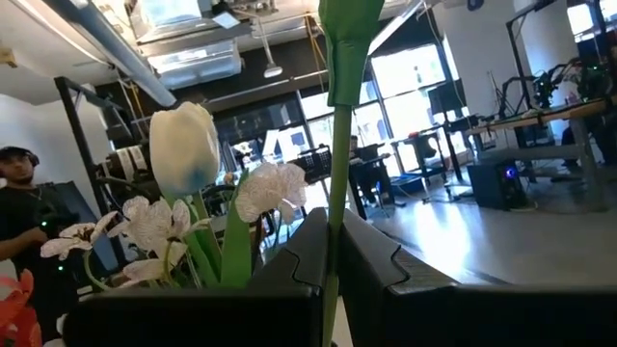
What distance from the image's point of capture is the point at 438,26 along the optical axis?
4858 mm

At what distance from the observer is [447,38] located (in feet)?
15.79

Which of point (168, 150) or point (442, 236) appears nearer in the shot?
point (168, 150)

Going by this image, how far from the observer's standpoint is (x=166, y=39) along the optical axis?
11.101 feet

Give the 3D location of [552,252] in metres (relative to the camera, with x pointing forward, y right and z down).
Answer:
(2.059, 1.634, 0.543)

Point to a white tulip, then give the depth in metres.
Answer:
(184, 144), 0.156 metres

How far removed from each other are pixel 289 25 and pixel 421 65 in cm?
221.1

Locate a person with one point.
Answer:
(18, 194)

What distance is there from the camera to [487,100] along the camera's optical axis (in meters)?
4.62

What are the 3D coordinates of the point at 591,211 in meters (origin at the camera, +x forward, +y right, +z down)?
(2.453, 2.252, 0.327)

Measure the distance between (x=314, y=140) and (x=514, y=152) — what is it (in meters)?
2.68

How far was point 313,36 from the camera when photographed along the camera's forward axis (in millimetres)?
4821

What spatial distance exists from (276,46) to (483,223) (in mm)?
3773

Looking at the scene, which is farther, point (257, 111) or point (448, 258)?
point (257, 111)

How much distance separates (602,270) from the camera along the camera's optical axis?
1.74 meters

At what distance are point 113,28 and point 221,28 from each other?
152.2cm

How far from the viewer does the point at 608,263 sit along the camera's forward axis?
1.78 m

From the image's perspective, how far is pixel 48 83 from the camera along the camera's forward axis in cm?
381.9

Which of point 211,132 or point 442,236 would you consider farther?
point 442,236
